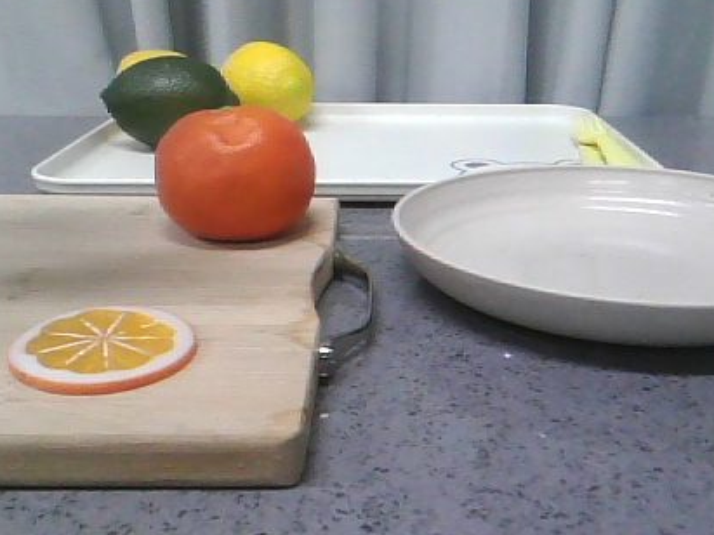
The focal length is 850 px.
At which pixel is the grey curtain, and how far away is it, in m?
(626, 19), 0.734 m
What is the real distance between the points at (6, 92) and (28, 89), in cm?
2.1
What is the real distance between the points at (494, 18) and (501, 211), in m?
0.35
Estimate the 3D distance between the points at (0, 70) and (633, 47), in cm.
54.9
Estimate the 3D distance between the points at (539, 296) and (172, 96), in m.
0.37
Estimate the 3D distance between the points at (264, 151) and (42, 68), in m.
0.48
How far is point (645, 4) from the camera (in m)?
0.73
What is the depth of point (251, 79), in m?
0.65
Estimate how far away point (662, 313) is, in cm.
28.4
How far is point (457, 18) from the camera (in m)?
0.74
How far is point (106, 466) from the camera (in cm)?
23.3
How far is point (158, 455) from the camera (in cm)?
23.1
